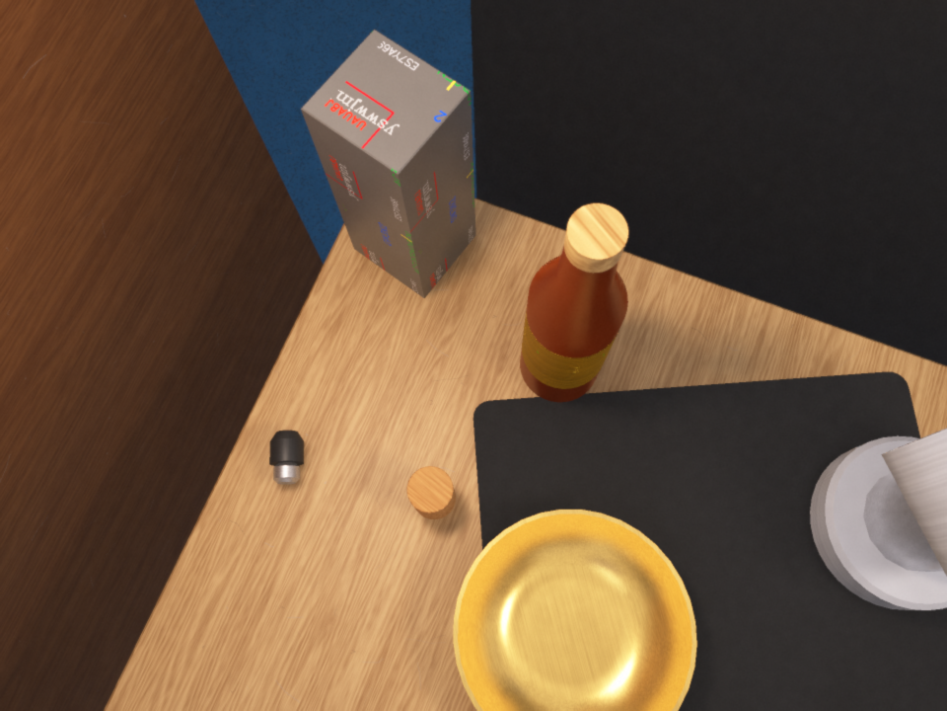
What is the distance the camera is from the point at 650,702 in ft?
1.739

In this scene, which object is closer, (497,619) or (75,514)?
(497,619)

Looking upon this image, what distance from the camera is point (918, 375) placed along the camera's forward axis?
614mm

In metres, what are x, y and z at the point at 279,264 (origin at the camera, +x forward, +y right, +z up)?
(0.891, -0.212, 0.100)

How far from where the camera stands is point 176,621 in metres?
0.572

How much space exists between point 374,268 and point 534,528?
0.792 ft

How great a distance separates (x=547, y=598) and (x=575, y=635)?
3.0 cm

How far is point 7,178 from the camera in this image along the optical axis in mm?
470

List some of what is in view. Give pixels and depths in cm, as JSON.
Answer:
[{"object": "cylinder", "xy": [431, 492], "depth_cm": 54.9}, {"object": "box", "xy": [398, 159], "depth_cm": 45.6}]

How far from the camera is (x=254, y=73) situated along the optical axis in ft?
5.811

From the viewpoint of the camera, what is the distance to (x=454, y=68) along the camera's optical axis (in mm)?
1765

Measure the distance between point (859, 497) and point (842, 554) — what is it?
4.1cm

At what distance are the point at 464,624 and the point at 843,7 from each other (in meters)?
0.553

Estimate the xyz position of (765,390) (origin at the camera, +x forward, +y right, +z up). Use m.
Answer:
(0.611, 0.220, -0.026)

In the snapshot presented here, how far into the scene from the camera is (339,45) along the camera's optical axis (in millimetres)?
1788

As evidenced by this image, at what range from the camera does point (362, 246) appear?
2.065ft

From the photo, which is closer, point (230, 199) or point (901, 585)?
point (901, 585)

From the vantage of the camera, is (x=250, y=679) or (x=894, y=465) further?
(x=250, y=679)
